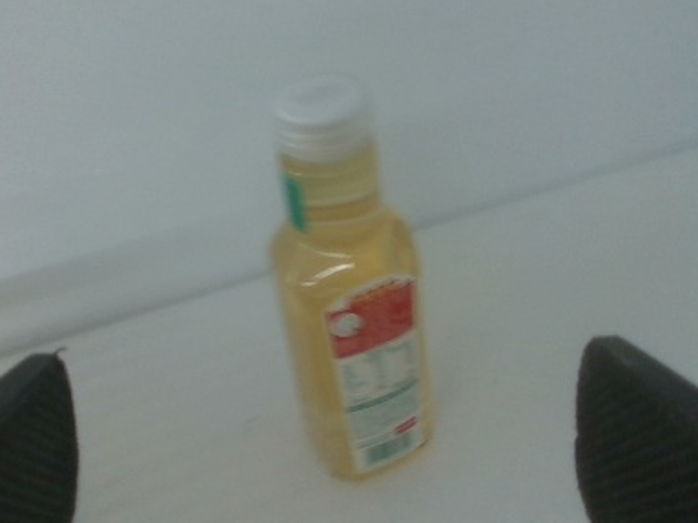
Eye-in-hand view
Query: What advance is still needed to bring the fingertips level with the yellow juice bottle near 345,305?
Result: 19.5 cm
Query: Sideways adjustment for the yellow juice bottle near 345,305?
Result: 1.5 cm to the right
